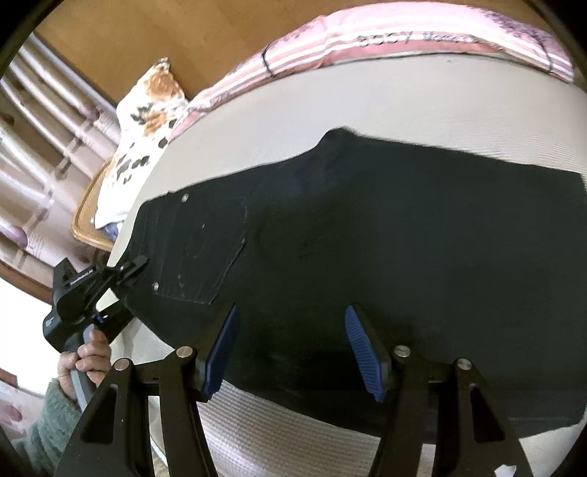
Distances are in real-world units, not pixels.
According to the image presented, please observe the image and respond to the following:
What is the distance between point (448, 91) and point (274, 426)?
38.6 centimetres

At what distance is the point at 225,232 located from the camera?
21.3 centimetres

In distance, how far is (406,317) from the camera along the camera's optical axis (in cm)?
12.1

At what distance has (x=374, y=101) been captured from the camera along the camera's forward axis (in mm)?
222

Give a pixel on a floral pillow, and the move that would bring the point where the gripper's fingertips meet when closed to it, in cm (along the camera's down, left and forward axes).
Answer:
(147, 121), offset (-51.1, 54.0, 48.9)

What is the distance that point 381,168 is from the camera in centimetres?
16.9

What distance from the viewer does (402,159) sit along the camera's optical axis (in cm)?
16.3

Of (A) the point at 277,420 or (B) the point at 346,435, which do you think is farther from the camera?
(A) the point at 277,420

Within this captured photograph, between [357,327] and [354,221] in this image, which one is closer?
[357,327]

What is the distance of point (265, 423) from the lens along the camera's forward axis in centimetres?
12.7

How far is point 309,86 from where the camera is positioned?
0.307 metres

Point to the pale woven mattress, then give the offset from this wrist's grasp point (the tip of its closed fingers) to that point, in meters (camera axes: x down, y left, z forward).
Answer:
[403, 110], offset (-0.191, -0.124, 0.067)

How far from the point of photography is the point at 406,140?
0.178m

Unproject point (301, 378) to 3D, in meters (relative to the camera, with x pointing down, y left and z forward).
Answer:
(0.084, -0.006, 0.130)

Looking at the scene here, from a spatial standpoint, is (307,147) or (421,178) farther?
(307,147)

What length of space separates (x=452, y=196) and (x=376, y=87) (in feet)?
0.670

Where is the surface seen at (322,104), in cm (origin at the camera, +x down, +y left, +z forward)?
(-19.7, -4.2, 26.4)

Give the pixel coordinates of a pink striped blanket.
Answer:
[403, 40]

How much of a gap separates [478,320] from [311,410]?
120 millimetres

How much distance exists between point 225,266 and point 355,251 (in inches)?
4.45
